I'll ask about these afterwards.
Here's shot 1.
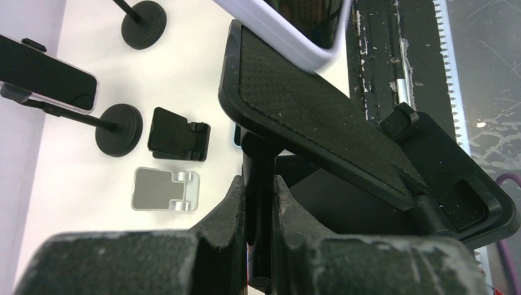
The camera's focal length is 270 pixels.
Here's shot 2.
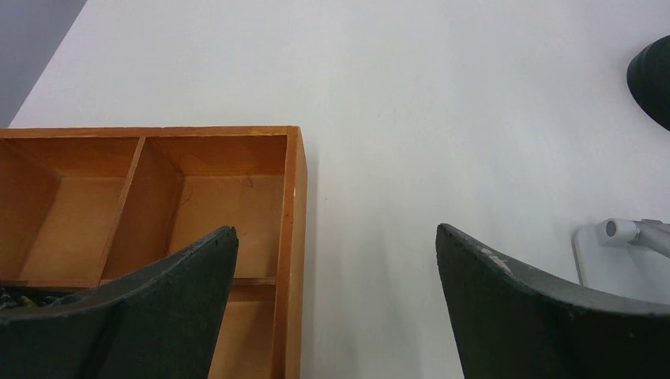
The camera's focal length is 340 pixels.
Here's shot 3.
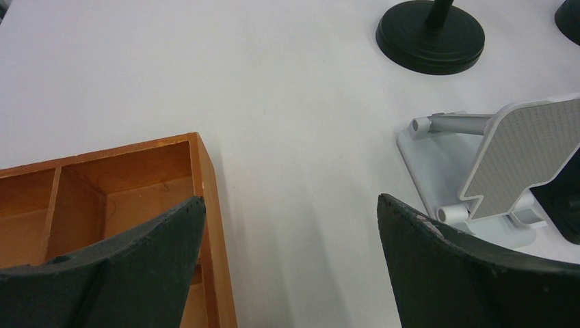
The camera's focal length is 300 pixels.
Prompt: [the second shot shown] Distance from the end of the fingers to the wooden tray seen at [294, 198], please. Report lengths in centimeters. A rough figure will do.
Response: Approx. 4 centimeters.

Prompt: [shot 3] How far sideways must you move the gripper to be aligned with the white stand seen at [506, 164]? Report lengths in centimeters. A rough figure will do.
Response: 12 centimeters right.

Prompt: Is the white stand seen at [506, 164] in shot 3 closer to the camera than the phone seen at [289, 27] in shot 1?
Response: No.

